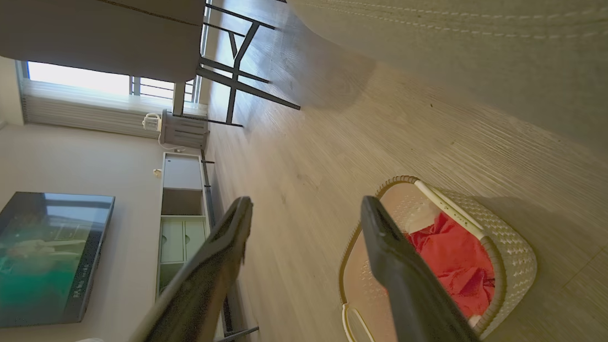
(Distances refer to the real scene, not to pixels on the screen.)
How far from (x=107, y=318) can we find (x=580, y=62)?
231.0 centimetres

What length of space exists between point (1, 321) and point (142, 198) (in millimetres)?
1235

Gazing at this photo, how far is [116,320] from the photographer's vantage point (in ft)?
5.622

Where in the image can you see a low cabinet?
(181, 210)

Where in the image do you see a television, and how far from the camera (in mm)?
(28, 260), 1784 mm

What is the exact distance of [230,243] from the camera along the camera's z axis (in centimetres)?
8.6

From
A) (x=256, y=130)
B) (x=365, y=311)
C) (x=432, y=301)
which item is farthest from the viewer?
(x=256, y=130)

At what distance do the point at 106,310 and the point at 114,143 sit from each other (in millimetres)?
2001

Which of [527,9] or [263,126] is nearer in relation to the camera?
[527,9]

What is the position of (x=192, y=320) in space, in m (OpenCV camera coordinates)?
(-0.026, 0.035, 0.065)

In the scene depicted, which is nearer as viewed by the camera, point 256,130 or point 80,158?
point 256,130

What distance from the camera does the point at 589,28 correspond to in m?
0.112

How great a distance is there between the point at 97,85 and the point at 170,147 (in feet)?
3.487

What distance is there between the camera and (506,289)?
10.73 inches

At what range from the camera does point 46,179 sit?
2.400 meters

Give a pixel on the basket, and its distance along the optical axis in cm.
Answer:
(515,248), 33.2 cm

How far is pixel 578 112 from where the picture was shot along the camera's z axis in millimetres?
150

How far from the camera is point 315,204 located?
3.127 feet

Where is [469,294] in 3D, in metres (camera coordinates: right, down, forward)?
(0.231, 0.172, 0.383)

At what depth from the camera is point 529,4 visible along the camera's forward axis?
0.420 ft
